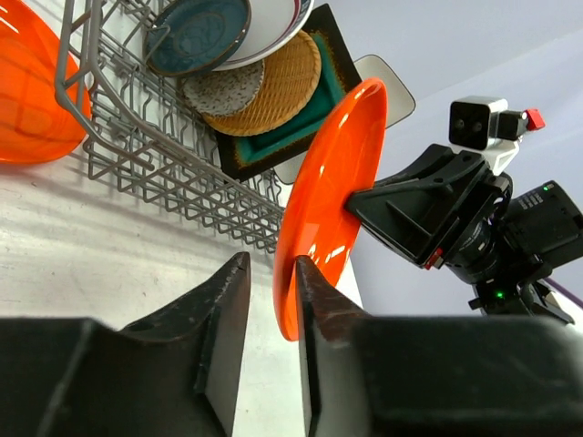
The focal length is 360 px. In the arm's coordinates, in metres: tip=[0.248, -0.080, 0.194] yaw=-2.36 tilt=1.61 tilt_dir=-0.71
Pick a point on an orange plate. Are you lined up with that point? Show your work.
Orange plate: at (39, 132)
Where the gripper would land if it went straight down: (271, 262)
Error right in the image ≈ -0.070 m
Error up in the image ≈ 0.140 m
Image right, in the arm's axes = (cos(yaw), sin(yaw)) = (cos(-2.36), sin(-2.36)) = (-0.710, -0.704)
Image up, in the arm's axes = (-sin(yaw), cos(yaw)) = (0.704, -0.710)
Move = error right × image right + error up × image up = -0.070 × (-0.710, -0.704) + 0.140 × (0.704, -0.710) = (0.148, -0.050) m
Goal = tip + move = (0.248, -0.080) + (0.148, -0.050) = (0.396, -0.130) m
Distance to move = √(0.148² + (-0.050)²) = 0.156 m
Lined up (within 0.02 m)? 0.156 ≥ 0.02, so no
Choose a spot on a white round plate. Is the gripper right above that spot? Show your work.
White round plate: at (276, 18)
Where the gripper would land if it went straight down: (271, 262)
Error right in the image ≈ 0.017 m
Error up in the image ≈ 0.407 m
Image right, in the arm's axes = (cos(yaw), sin(yaw)) = (cos(-2.36), sin(-2.36)) = (-0.710, -0.704)
Image up, in the arm's axes = (-sin(yaw), cos(yaw)) = (0.704, -0.710)
Move = error right × image right + error up × image up = 0.017 × (-0.710, -0.704) + 0.407 × (0.704, -0.710) = (0.274, -0.301) m
Goal = tip + move = (0.248, -0.080) + (0.274, -0.301) = (0.522, -0.381) m
Distance to move = √(0.274² + (-0.301)²) = 0.407 m
Lined up (within 0.02 m)? 0.407 ≥ 0.02, so no
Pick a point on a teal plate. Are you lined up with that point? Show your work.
Teal plate: at (246, 155)
Where the gripper would land if it went straight down: (271, 262)
Error right in the image ≈ 0.111 m, ignoring height (the point only appears left of the landing spot because of the viewpoint)
Error up in the image ≈ 0.298 m
Image right, in the arm's axes = (cos(yaw), sin(yaw)) = (cos(-2.36), sin(-2.36)) = (-0.710, -0.704)
Image up, in the arm's axes = (-sin(yaw), cos(yaw)) = (0.704, -0.710)
Move = error right × image right + error up × image up = 0.111 × (-0.710, -0.704) + 0.298 × (0.704, -0.710) = (0.131, -0.290) m
Goal = tip + move = (0.248, -0.080) + (0.131, -0.290) = (0.379, -0.370) m
Distance to move = √(0.131² + (-0.290)²) = 0.318 m
Lined up (within 0.02 m)? 0.318 ≥ 0.02, so no
